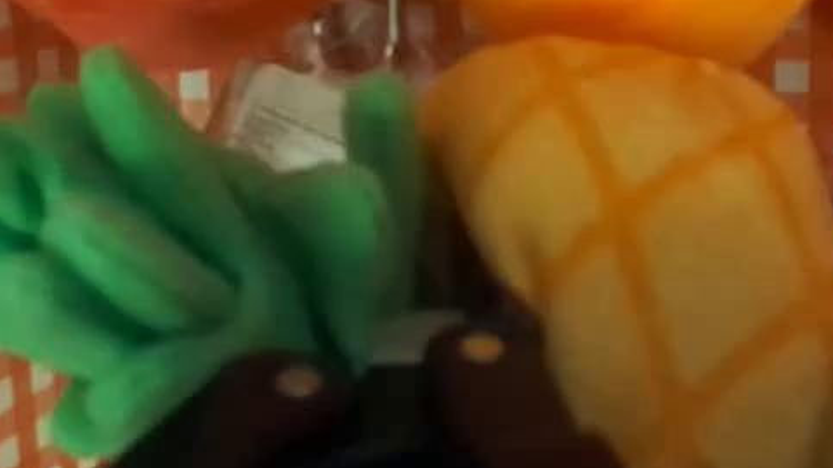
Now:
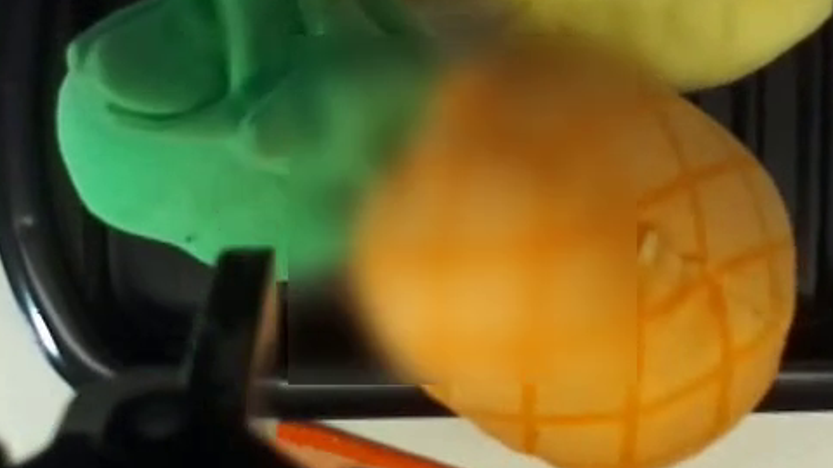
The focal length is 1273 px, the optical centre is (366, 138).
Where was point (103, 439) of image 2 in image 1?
on the gripper
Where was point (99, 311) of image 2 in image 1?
out of view
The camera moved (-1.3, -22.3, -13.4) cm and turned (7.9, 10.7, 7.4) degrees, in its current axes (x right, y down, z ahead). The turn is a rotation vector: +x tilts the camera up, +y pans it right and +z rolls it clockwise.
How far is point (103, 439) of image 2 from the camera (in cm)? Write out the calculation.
In image 1: it moves with the camera, so can't triangulate
Depth ≈ 11.4 cm
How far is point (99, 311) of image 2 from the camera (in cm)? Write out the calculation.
In image 1: out of view, so can't triangulate
Depth ≈ 33.4 cm
